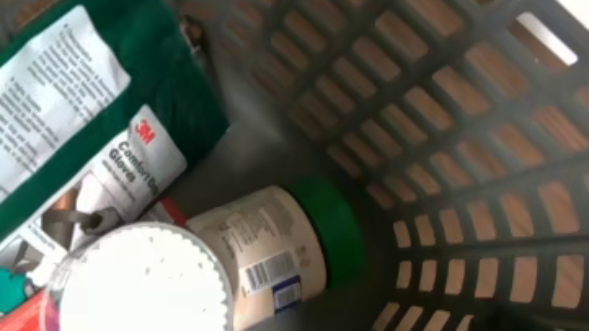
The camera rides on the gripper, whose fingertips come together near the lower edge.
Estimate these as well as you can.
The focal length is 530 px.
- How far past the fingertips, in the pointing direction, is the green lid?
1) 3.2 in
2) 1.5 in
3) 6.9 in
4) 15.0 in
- 3
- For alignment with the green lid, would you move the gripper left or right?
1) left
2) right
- 2
